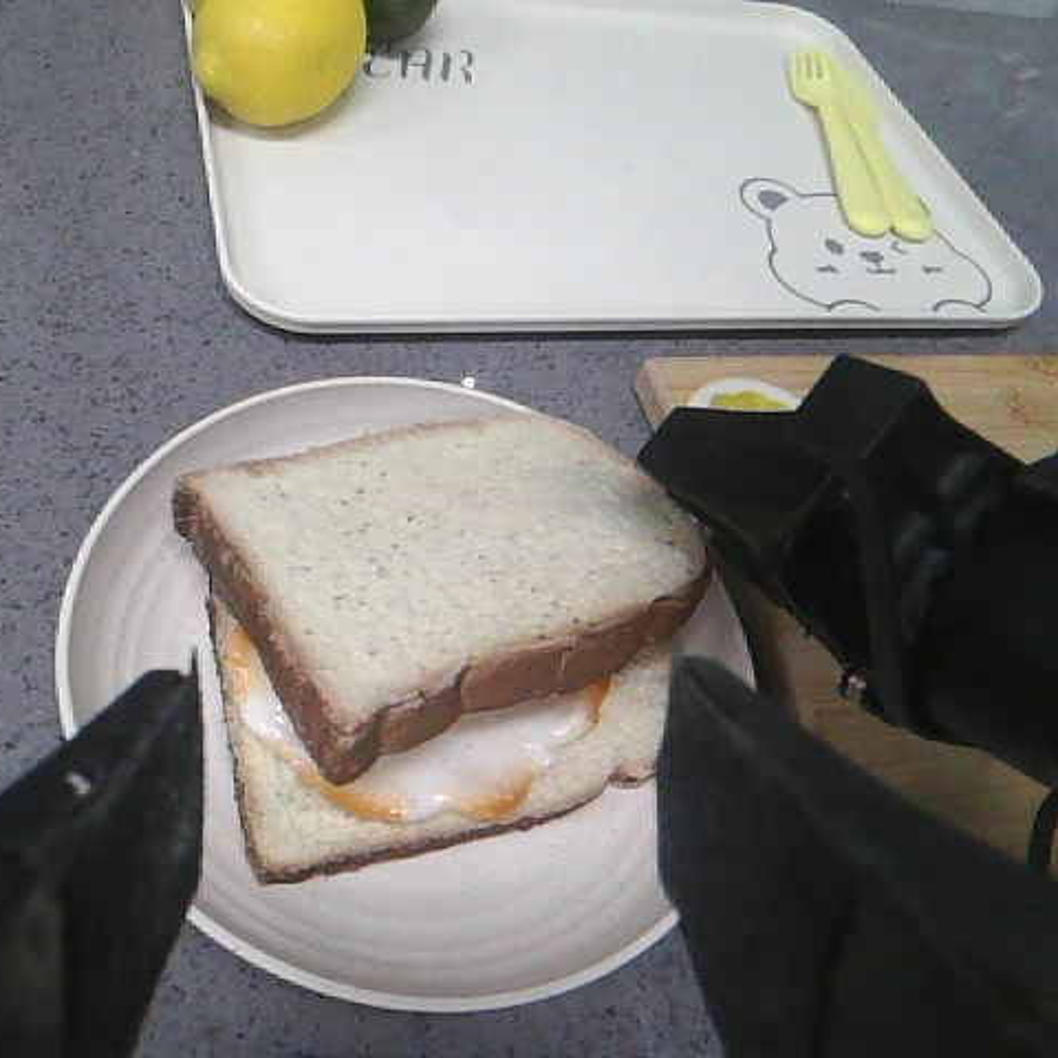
> For a two-finger grasp, how wide is the sandwich seen at (448, 600)? A rough figure will do.
0.14 m.
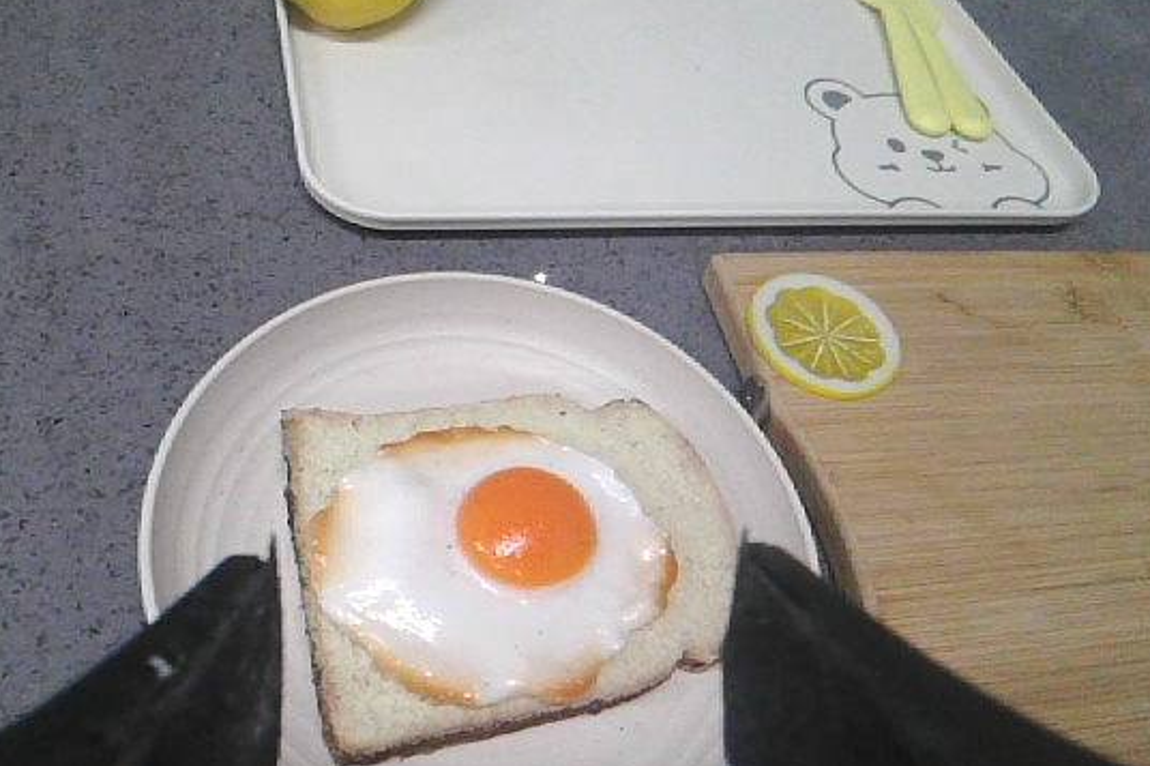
> For a two-finger grasp, how wide is the fried egg seen at (490, 558)? A rough figure will do.
0.09 m.
